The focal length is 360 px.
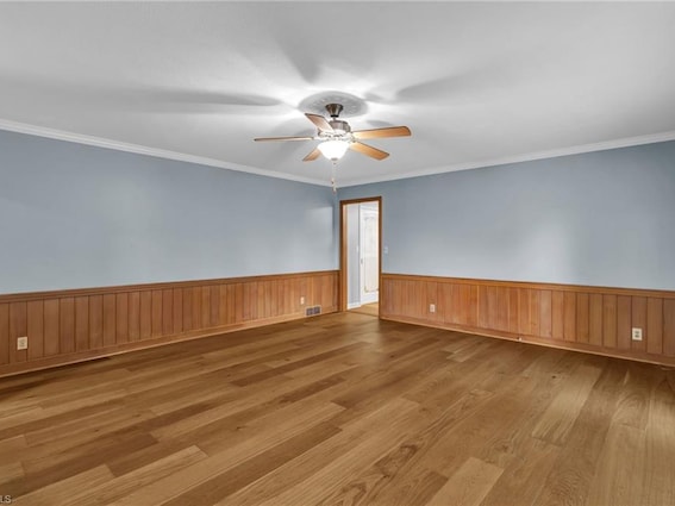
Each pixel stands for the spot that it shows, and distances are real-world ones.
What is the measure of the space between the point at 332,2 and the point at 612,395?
11.4ft

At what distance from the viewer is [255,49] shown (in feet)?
6.83

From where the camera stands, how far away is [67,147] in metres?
3.71

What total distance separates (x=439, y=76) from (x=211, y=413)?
2854 millimetres

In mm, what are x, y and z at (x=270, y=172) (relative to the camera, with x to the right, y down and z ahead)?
(-1013, -1233, 5466)

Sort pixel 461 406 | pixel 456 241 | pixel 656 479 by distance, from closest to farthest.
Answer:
pixel 656 479 < pixel 461 406 < pixel 456 241

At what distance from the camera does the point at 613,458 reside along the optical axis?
204 cm

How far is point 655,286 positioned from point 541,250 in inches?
44.5

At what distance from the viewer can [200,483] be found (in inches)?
72.9

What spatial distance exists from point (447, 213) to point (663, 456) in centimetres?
364

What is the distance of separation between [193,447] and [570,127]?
4.10m

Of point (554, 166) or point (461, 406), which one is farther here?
point (554, 166)

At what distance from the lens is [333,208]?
6611 millimetres

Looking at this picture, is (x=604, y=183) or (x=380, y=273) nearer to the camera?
(x=604, y=183)

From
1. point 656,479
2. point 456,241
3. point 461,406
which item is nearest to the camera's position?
point 656,479

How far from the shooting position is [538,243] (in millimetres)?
4431

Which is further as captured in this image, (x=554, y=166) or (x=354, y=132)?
(x=554, y=166)

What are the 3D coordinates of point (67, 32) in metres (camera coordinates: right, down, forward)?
(-1.45, -1.18, 1.94)

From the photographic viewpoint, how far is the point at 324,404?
2.75 meters

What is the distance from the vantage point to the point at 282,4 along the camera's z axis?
171cm

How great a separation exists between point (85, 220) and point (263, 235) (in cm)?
228

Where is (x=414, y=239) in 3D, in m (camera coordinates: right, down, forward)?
(1.22, -0.21, 5.60)

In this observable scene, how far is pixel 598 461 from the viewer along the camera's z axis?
2.02 meters
